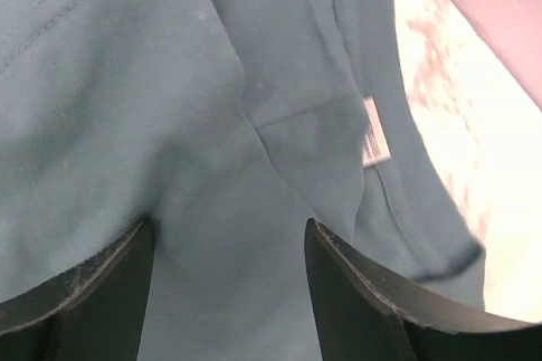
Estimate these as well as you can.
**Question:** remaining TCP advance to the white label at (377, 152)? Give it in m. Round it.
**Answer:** 0.04

